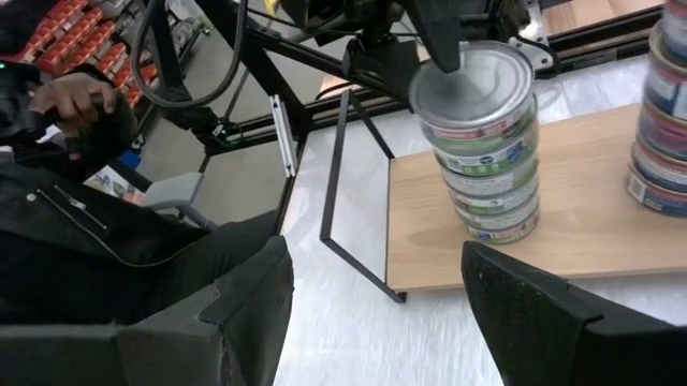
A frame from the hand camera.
Question: Which one's nearer, the point at column 490, row 360 or the point at column 54, row 192?
Answer: The point at column 490, row 360.

Question: Please tell me the depth of the point at column 41, row 45 as seen from the camera.
Answer: 1866 mm.

Question: the camera and the point at column 454, row 269 less than 200 mm apart?
Answer: No.

Question: Based on this photo, what's the distance between the point at column 490, row 360 and the point at column 628, row 310?
Answer: 345 mm.

Question: Depth order question: does the point at column 628, row 310 come after the point at column 633, row 53 going away from the camera?
Answer: No.

Question: What's the range from the camera to the point at column 235, row 146?
Answer: 788 mm.

